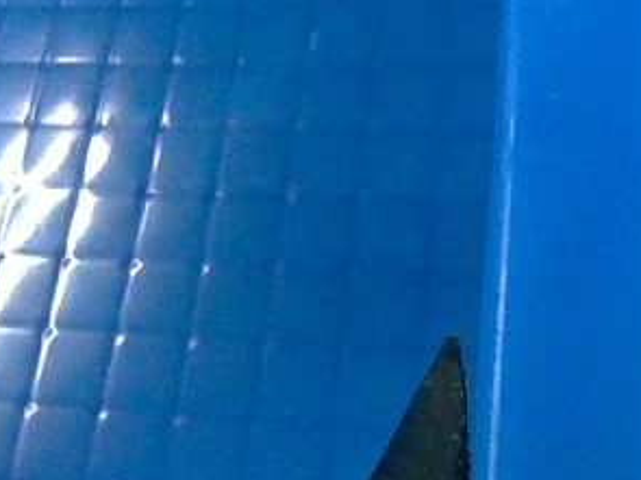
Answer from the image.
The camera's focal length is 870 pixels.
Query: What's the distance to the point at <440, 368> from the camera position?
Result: 7.9 cm
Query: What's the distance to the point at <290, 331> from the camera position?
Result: 23.7 cm
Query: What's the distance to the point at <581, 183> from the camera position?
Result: 7.1 cm
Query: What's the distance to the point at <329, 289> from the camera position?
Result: 23.7 cm
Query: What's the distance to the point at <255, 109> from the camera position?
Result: 26.0 cm
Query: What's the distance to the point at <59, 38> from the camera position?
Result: 28.3 cm
